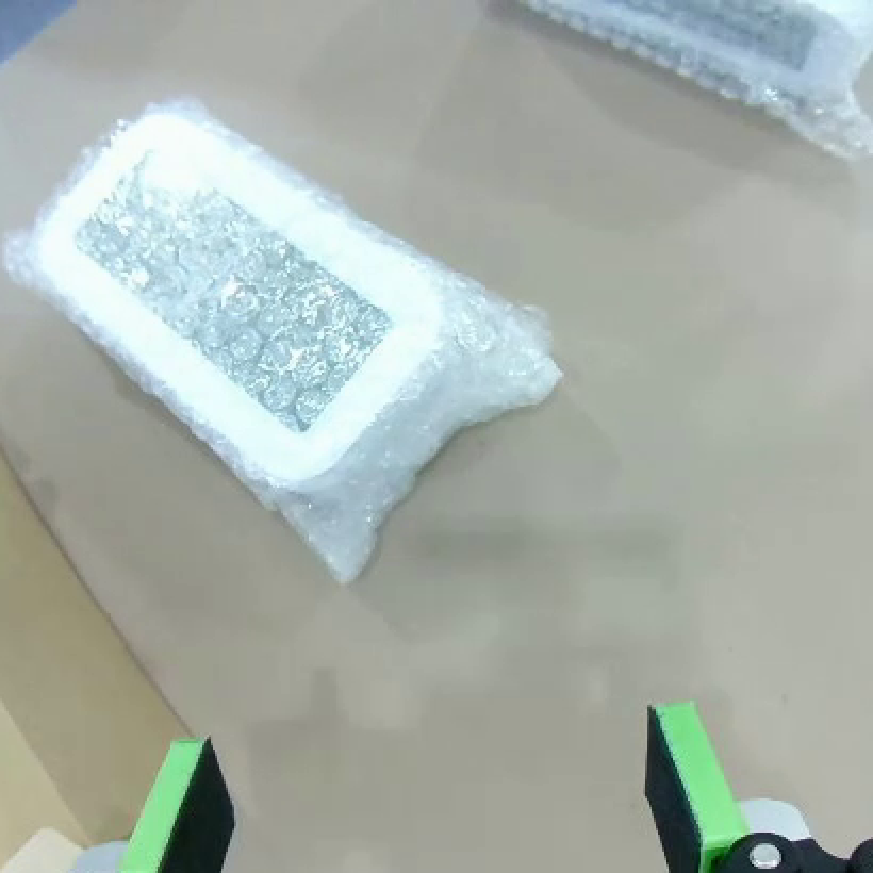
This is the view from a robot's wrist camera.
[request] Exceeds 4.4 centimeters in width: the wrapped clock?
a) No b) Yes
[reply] b
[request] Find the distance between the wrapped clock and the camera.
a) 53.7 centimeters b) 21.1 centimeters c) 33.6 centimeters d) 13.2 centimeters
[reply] b
